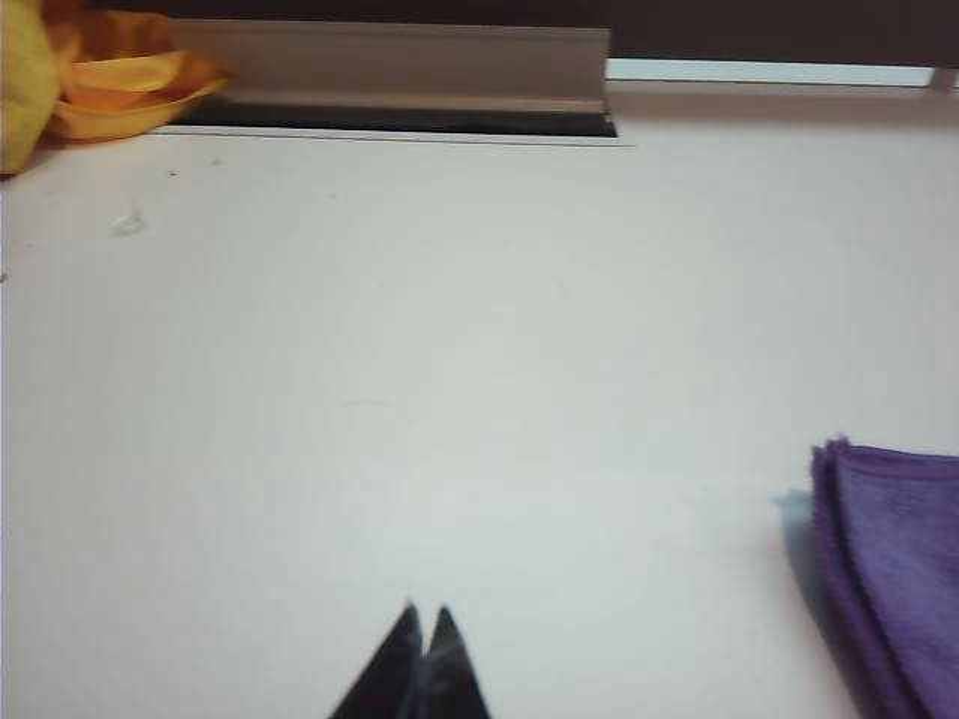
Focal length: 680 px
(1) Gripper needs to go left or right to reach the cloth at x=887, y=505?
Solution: Right!
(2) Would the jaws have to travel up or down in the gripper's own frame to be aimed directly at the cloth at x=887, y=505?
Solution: Down
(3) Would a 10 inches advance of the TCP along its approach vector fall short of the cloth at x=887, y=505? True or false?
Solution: false
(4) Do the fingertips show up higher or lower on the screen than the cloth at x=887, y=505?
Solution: Lower
